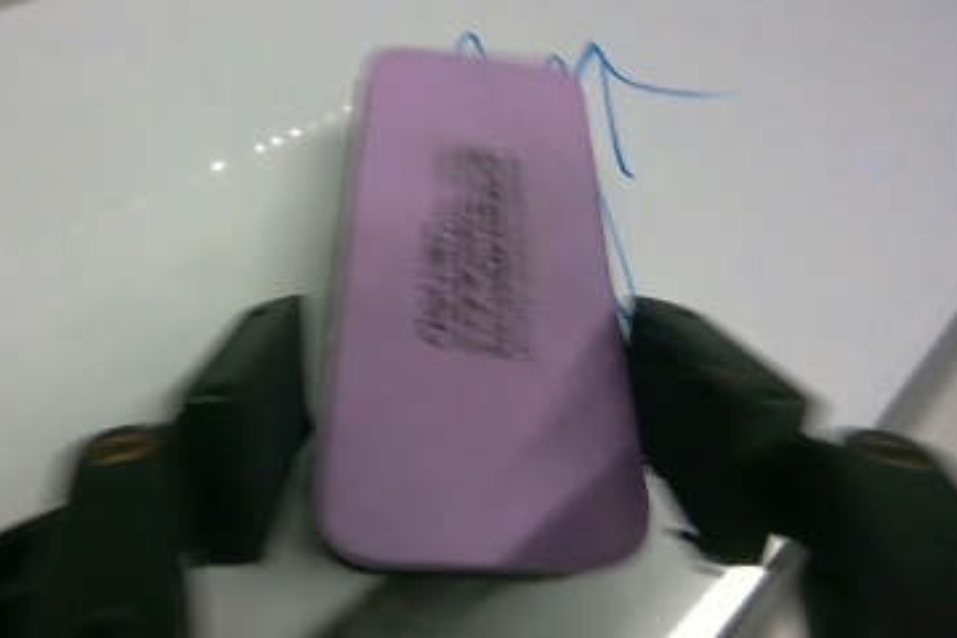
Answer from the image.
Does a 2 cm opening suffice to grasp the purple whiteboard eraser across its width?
no

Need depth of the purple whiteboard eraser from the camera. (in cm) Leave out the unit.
8.1

